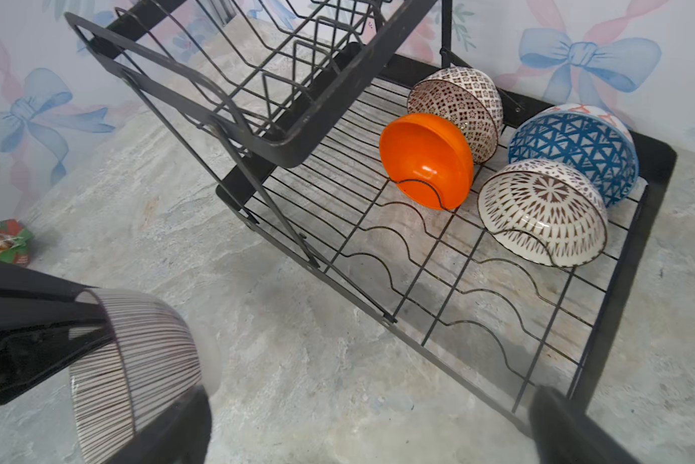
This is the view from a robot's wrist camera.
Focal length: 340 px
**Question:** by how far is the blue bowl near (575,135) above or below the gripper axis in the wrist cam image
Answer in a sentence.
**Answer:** According to the wrist camera, the blue bowl near (575,135) sits relative to the claw's center line at 7 millimeters up.

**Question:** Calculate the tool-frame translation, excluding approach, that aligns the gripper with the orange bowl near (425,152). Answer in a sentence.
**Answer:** To center the orange bowl near (425,152) on the tool axis, the gripper moves 65 millimeters right and 27 millimeters down.

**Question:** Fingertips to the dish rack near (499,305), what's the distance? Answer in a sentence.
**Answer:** The dish rack is located 289 millimeters from the end effector's fingertips.

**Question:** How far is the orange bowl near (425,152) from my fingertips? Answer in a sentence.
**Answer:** Right now, the orange bowl near (425,152) is 315 millimeters from the gripper tips.

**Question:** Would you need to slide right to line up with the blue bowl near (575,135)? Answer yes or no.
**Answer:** Yes

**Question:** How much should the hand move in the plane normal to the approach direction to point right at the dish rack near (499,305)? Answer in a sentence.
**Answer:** The sideways and vertical offset from the gripper's axis to the dish rack near (499,305) is 135 millimeters right and 149 millimeters down.

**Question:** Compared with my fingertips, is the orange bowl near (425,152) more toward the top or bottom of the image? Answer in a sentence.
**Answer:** The orange bowl near (425,152) is closer to the top edge than the fingertips.

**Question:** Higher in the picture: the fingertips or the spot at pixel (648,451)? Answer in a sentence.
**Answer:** In the picture, the fingertips appear higher than the spot at pixel (648,451).

